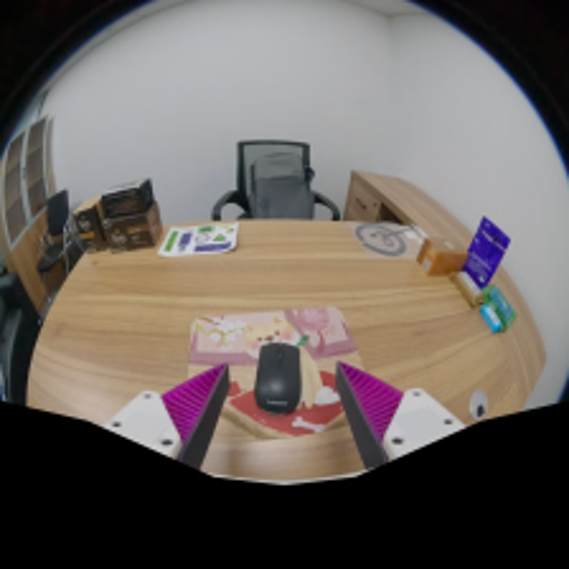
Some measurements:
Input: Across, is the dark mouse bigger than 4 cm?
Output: Yes.
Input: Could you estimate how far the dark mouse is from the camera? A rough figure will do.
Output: Around 24 cm.
